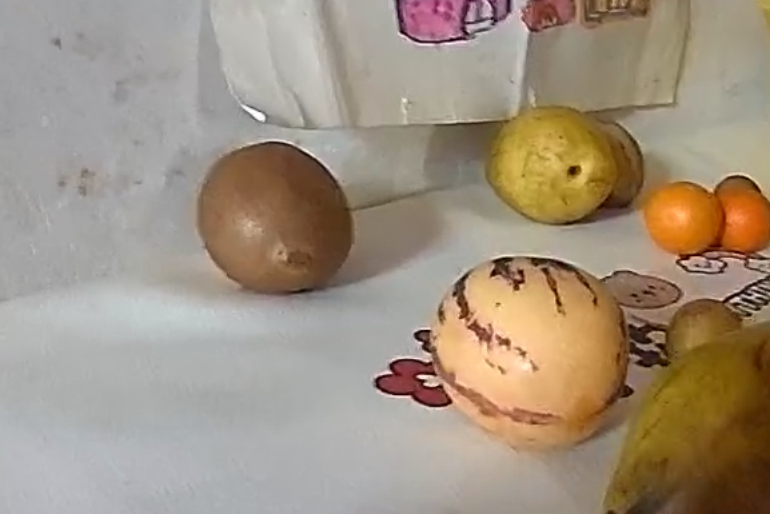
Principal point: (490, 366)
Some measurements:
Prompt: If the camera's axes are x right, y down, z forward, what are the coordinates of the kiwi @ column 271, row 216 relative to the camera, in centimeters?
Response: -7.5, -5.5, 32.6

